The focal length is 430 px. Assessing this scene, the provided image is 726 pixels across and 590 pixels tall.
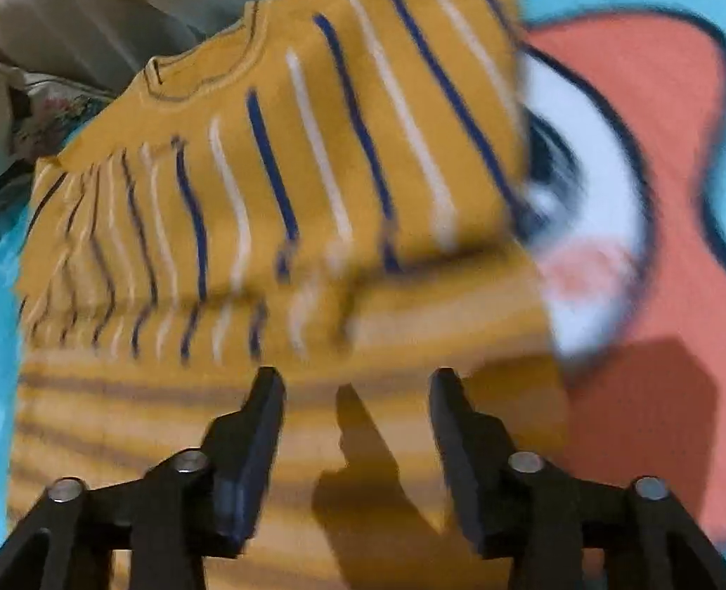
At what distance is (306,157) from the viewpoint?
17.3 cm

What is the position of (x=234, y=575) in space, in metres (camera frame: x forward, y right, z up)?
(0.147, -0.052, -0.118)

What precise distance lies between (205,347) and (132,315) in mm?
65

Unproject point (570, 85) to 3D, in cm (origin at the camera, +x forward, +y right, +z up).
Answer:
(15.2, 8.8, 8.7)

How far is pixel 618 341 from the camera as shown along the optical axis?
0.12 metres

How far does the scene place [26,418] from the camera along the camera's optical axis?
25.2 centimetres

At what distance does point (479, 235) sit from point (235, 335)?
10.8 cm

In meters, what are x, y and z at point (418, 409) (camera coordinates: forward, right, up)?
(0.137, 0.018, -0.037)

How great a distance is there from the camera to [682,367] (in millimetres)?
109

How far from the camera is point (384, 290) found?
0.15 m

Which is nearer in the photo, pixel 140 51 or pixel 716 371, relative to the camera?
pixel 716 371

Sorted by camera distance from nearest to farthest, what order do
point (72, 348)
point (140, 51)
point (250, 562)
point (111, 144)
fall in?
point (250, 562) < point (72, 348) < point (111, 144) < point (140, 51)

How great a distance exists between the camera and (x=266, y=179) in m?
0.18

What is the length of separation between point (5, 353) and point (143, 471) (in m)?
0.28

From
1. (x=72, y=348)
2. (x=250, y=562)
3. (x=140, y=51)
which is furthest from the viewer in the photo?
(x=140, y=51)

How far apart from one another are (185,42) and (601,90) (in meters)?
0.37

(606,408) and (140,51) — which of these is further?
(140,51)

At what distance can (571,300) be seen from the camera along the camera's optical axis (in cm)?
13.2

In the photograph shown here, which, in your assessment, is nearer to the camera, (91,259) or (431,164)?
(431,164)

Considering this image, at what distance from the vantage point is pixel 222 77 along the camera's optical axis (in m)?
0.24

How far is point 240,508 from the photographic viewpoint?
73 millimetres

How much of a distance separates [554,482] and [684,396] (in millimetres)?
74

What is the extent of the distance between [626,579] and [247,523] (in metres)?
0.07
